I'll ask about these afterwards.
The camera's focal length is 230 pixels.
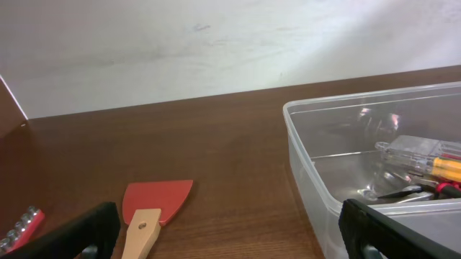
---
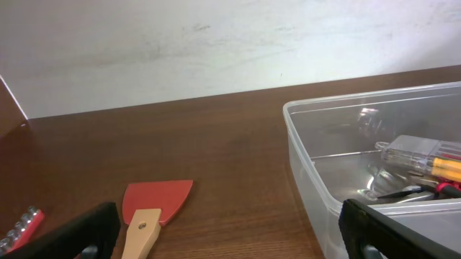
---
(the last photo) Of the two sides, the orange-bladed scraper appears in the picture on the left.
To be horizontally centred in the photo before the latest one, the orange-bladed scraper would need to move right.
